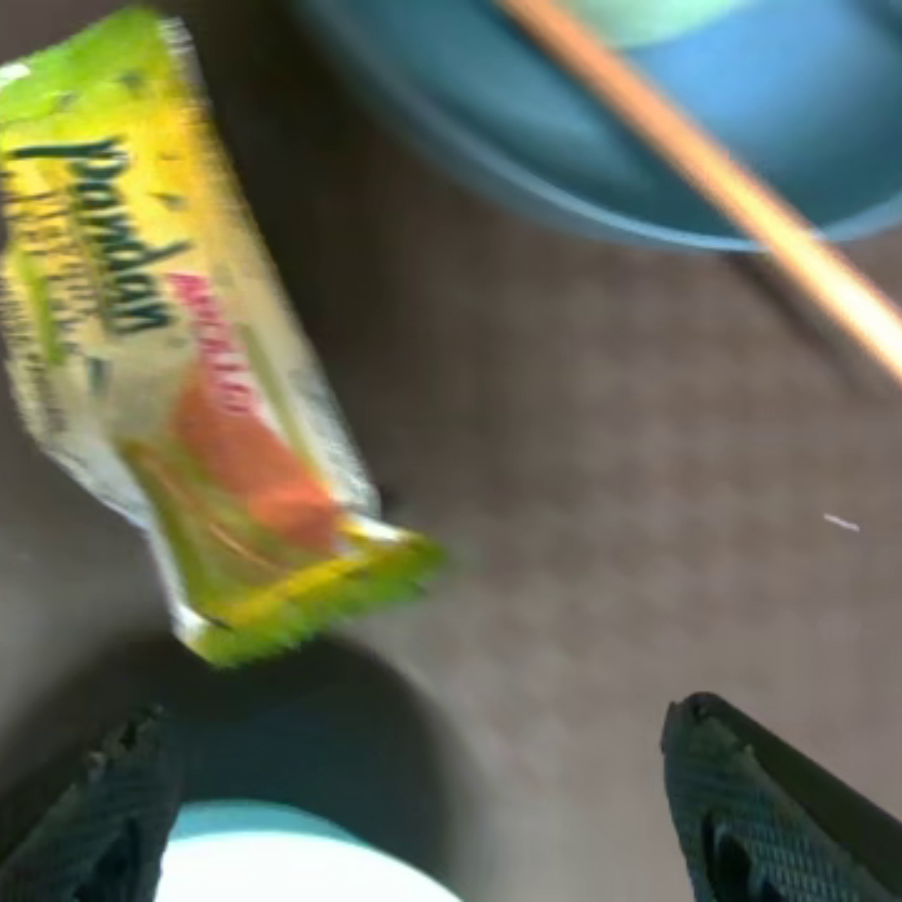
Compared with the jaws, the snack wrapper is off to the left.
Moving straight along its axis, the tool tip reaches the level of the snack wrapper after 87 mm.
